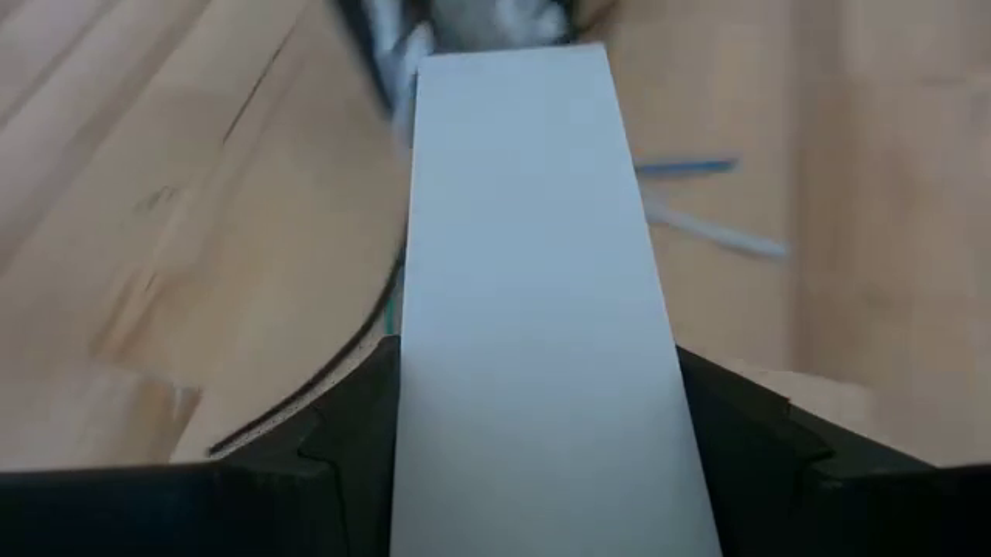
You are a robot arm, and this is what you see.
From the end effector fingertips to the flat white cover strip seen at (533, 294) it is 0.021 meters.
